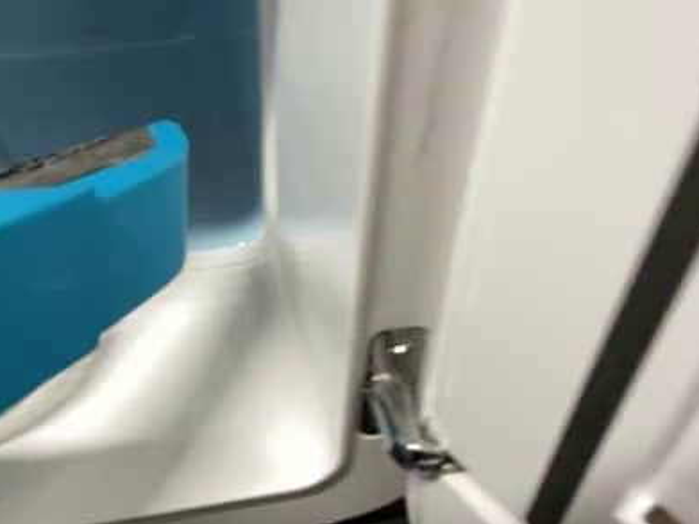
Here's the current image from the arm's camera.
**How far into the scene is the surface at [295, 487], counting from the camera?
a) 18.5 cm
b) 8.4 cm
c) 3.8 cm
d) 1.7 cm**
a)

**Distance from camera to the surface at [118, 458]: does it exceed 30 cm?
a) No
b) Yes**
a)

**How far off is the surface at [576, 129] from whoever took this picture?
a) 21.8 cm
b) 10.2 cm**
b)

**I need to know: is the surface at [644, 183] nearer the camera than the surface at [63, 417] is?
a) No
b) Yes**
b)

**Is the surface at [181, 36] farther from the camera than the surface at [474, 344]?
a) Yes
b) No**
a)

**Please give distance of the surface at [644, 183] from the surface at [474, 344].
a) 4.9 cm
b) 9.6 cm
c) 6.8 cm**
a)

